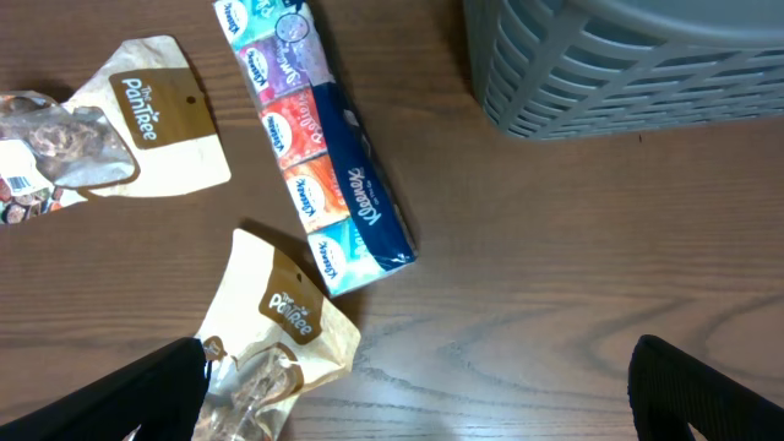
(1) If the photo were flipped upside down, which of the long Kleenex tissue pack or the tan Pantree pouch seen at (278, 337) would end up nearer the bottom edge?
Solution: the long Kleenex tissue pack
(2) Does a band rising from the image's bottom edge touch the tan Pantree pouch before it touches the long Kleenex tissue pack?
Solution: yes
